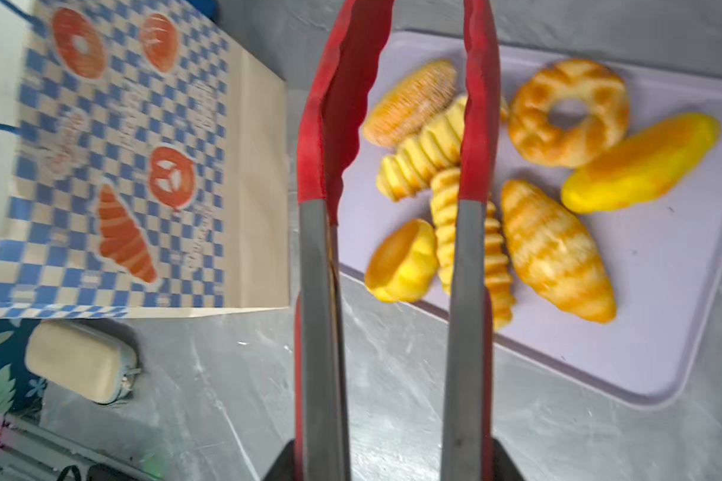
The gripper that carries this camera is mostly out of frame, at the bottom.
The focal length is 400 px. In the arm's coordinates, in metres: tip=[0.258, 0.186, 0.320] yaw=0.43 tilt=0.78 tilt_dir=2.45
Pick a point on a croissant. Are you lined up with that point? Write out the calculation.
Croissant: at (556, 256)
Going straight down, the gripper lands at: (386, 458)
Gap right in the image ≈ 0.041 m
Gap up in the image ≈ 0.079 m
Image right, in the arm's axes = (cos(yaw), sin(yaw)) = (cos(0.43), sin(0.43)) = (0.909, 0.417)
Image up, in the arm's axes = (-sin(yaw), cos(yaw)) = (-0.417, 0.909)
Move = gap right × image right + gap up × image up = 0.041 × (0.909, 0.417) + 0.079 × (-0.417, 0.909) = (0.004, 0.089) m
Goal = tip + move = (0.258, 0.186) + (0.004, 0.089) = (0.262, 0.275) m
Length of the move = √(0.004² + 0.089²) = 0.089 m
Lined up (within 0.02 m)? 0.089 ≥ 0.02, so no
